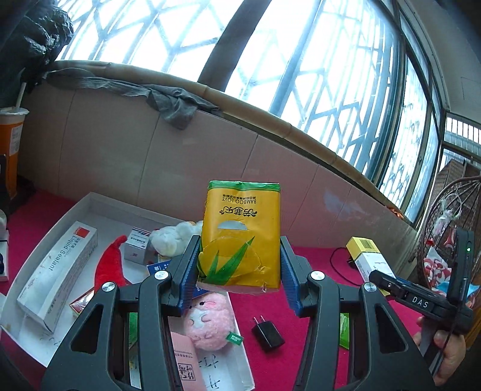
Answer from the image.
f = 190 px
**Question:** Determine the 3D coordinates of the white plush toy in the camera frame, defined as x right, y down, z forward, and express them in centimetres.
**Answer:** (-8.6, 5.4, 21.5)

